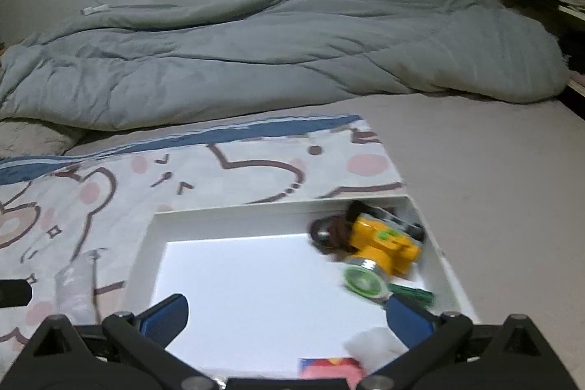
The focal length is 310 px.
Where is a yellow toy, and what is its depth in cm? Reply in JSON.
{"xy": [385, 251], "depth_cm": 29.7}
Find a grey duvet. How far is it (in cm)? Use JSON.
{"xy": [302, 44], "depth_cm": 63.0}
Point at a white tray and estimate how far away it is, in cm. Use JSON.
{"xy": [270, 303], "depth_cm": 31.5}
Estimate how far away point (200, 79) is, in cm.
62.1
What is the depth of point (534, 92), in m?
0.66
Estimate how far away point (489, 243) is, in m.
0.37
